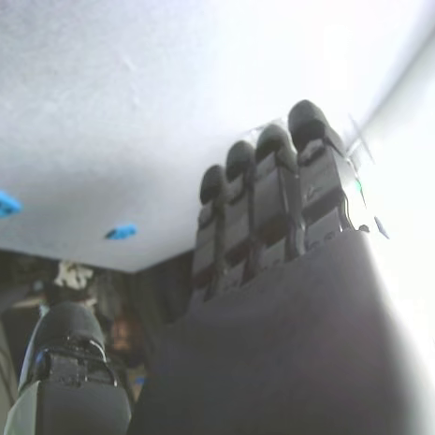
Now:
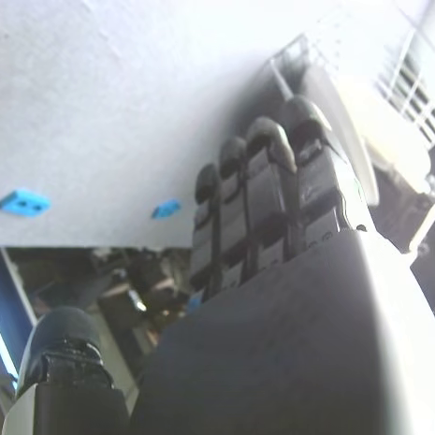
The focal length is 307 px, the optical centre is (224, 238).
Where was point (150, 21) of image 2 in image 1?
[170, 88]
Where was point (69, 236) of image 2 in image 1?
[22, 242]
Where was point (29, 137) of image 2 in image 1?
[32, 150]
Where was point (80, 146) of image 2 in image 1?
[72, 165]
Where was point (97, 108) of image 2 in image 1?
[101, 140]
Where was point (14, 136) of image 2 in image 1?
[20, 146]
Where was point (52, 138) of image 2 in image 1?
[52, 155]
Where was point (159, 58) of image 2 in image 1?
[166, 114]
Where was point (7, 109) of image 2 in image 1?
[26, 125]
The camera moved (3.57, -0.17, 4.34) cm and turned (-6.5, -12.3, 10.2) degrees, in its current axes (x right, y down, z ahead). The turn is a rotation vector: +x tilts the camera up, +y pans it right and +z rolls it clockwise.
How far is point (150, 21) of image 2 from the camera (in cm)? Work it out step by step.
In image 1: (170, 88)
Lens distortion: small
Corrected for the turn = (170, 88) rotated by (6.5, 12.3, -10.2) degrees = (205, 53)
Disparity in x = 205 - 150 = 55 px
Pixels from centre = 205 - 224 = -19 px
Depth = (focal length * move right - pixels from centre * move ahead) / disparity = (307 * 3.57 - (-19) * 4.34) / 55 = (1095.99 - (-82.46)) / 55 = 1178.45 / 55 = 21.4 cm
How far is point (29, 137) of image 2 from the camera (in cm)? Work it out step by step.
In image 1: (32, 150)
Lens distortion: small
Corrected for the turn = (32, 150) rotated by (6.5, 12.3, -10.2) degrees = (95, 150)
Disparity in x = 95 - 29 = 66 px
Pixels from centre = 95 - 224 = -129 px
Depth = (focal length * move right - pixels from centre * move ahead) / disparity = (307 * 3.57 - (-129) * 4.34) / 66 = (1095.99 - (-559.86)) / 66 = 1655.85 / 66 = 25.1 cm
